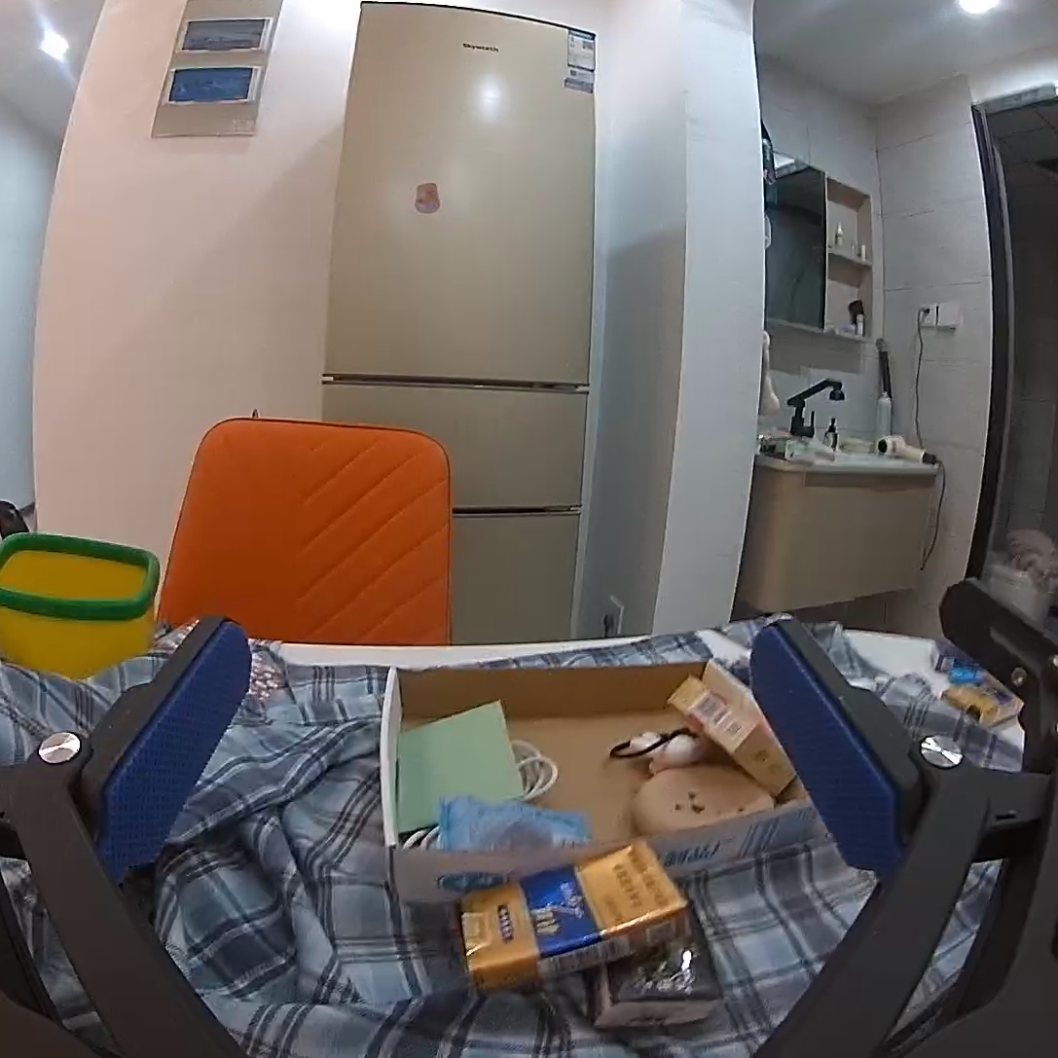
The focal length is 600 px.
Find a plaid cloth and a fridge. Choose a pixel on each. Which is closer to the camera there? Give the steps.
Plaid cloth: at (279, 915), depth ≈ 19.0 cm
Fridge: at (462, 238), depth ≈ 110.5 cm
Depths: 19.0 < 110.5
Answer: plaid cloth
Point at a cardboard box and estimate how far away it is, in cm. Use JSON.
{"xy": [576, 713], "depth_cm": 40.7}
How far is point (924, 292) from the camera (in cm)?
177.5
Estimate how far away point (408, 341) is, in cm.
110.4
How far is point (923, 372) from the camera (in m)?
1.796
